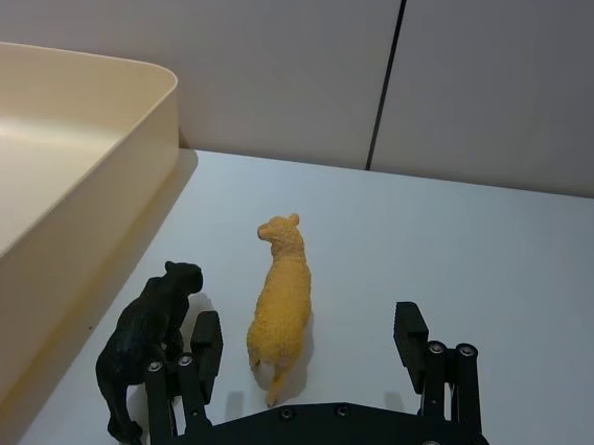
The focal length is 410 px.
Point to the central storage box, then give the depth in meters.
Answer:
(90,262), 0.242 meters

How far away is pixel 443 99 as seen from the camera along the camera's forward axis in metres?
0.349

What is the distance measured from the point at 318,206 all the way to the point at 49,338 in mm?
216

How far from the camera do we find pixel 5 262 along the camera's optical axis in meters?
0.168

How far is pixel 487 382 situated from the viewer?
237 mm

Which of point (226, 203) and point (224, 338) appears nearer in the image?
point (224, 338)

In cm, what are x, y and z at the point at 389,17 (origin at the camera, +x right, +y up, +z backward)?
(7.0, 15.6, -31.4)

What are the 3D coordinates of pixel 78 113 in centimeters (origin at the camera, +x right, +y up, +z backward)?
(-20.5, 10.3, -38.8)

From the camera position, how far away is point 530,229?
1.141 ft

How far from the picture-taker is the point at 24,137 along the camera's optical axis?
1.280ft

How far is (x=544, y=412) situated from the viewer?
22.5 centimetres

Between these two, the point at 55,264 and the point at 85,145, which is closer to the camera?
the point at 55,264

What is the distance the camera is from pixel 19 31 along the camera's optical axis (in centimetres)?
35.8

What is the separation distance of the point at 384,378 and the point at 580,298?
166mm

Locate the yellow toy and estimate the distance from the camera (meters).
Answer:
(280, 295), 0.206 meters

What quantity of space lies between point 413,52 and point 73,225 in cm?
27.4

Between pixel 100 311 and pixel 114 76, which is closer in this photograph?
pixel 100 311

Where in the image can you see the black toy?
(143, 342)

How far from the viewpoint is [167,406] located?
136 mm

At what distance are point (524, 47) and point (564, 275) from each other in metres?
0.176
